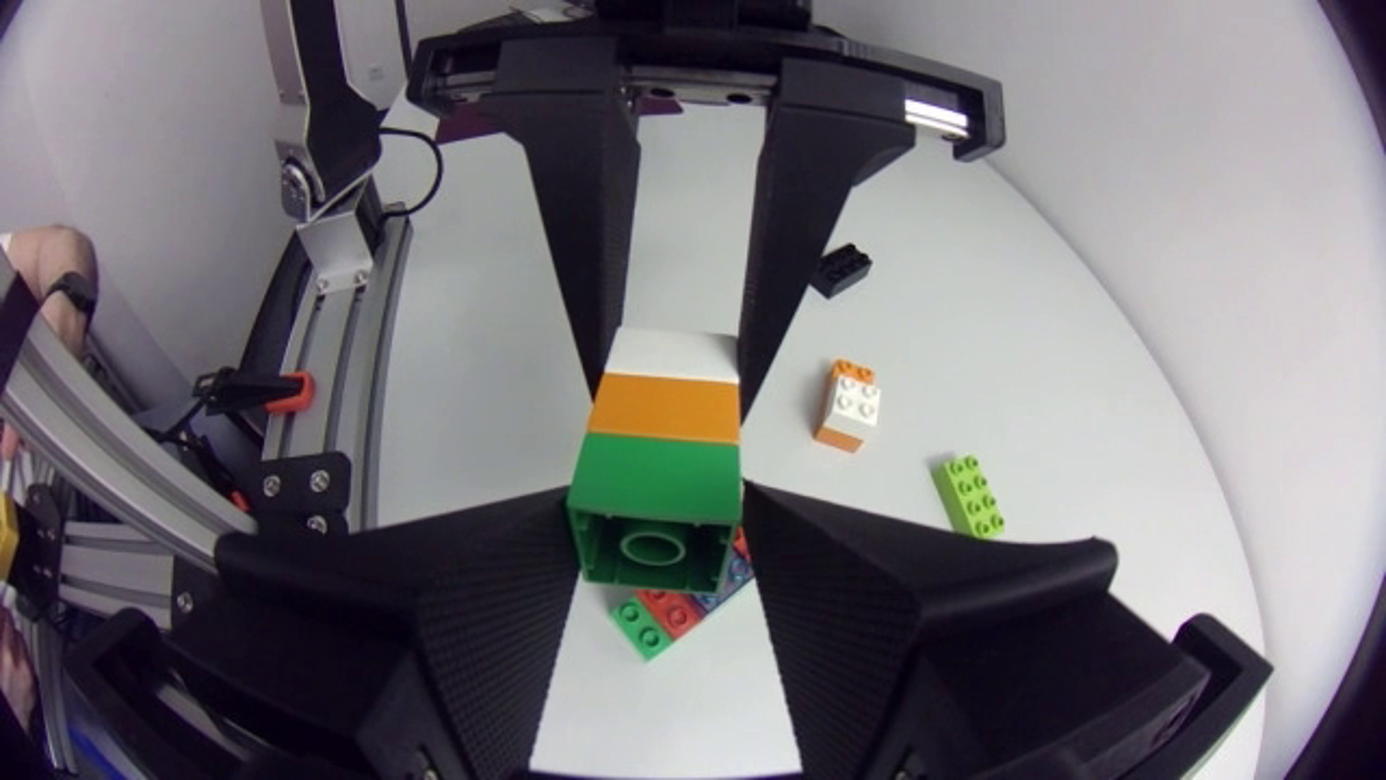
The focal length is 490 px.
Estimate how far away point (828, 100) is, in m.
0.091
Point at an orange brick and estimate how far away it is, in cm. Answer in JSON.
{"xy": [685, 410], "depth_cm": 10.5}
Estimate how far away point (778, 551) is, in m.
0.079
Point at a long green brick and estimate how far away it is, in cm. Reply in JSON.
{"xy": [964, 490], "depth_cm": 28.7}
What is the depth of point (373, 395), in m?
0.299
